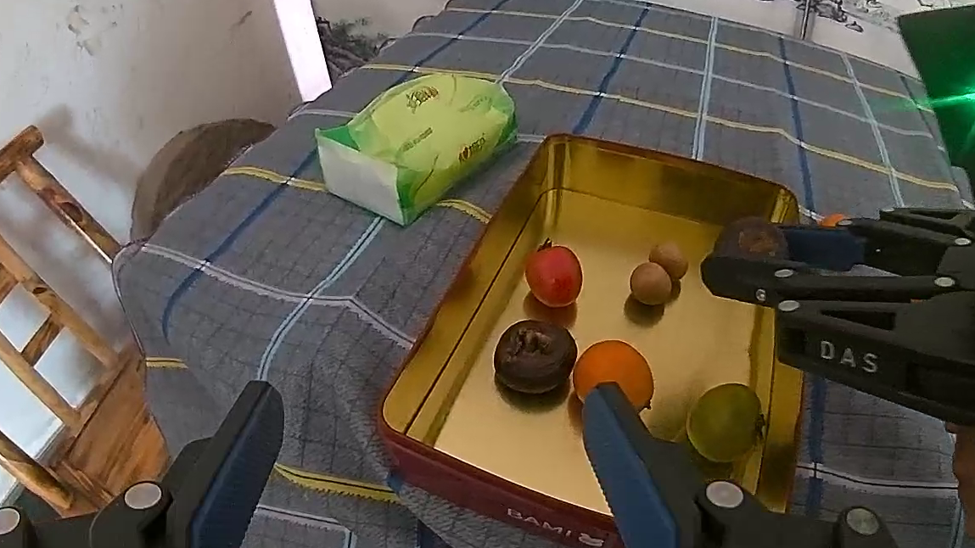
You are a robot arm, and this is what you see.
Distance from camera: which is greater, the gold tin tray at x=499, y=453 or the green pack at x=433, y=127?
The green pack
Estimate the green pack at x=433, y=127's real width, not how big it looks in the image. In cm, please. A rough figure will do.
Approx. 8 centimetres
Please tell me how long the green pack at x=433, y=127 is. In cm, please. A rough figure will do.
Approx. 16 centimetres
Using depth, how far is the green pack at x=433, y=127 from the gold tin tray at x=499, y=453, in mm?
Approx. 224 millimetres
